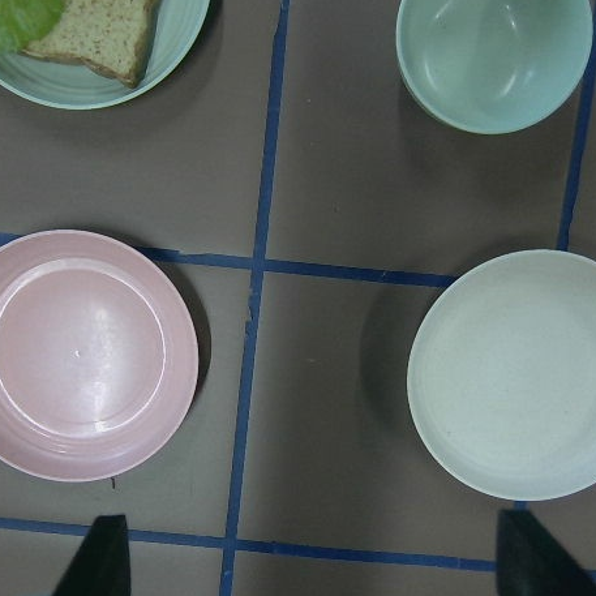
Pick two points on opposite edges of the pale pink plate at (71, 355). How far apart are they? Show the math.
True span ≈ 20.3 cm
Edge pixels: (70, 231), (70, 481)
Span in the image = 481 - 231 = 250 px
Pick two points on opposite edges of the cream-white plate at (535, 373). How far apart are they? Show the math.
True span ≈ 20.3 cm
Edge pixels: (535, 249), (535, 500)
Span in the image = 500 - 249 = 251 px
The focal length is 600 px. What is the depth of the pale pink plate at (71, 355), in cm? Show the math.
Depth = focal length * true span / span in the image = 600 * 20.3 / 250 = 48.7 cm
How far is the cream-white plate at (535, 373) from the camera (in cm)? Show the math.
Depth = focal length * true span / span in the image = 600 * 20.3 / 251 = 48.5 cm
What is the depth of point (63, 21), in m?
0.444
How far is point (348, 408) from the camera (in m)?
0.506
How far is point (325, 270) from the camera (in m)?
0.493
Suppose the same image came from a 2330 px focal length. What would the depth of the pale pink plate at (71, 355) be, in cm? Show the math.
Depth = focal length * true span / span in the image = 2330 * 20.3 / 250 = 189.2 cm
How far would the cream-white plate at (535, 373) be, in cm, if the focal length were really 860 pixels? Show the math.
Depth = focal length * true span / span in the image = 860 * 20.3 / 251 = 69.6 cm
